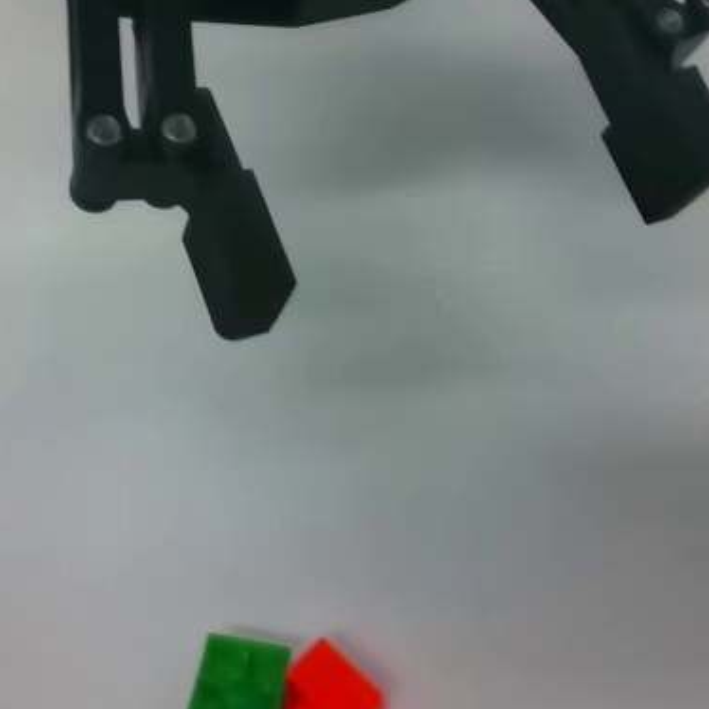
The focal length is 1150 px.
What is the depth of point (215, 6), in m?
0.193
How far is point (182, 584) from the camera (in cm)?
23.6
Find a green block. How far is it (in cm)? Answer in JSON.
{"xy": [237, 696], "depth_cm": 21.0}
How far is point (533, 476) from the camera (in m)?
0.248
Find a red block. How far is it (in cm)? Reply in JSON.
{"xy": [334, 706], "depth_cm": 20.5}
